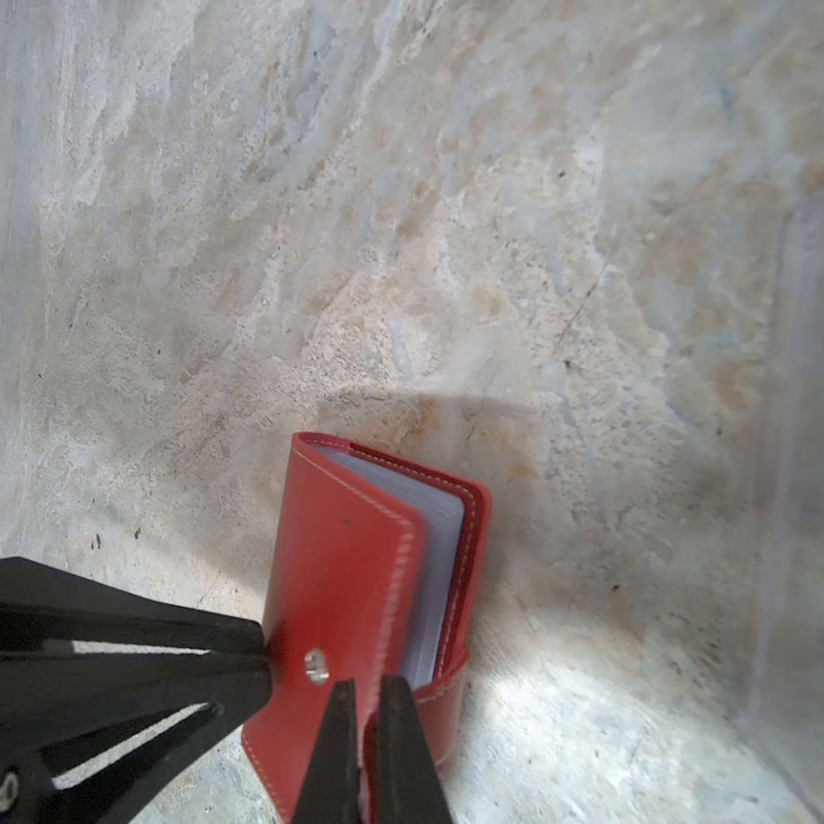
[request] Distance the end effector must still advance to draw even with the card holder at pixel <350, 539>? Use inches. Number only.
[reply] 1.6
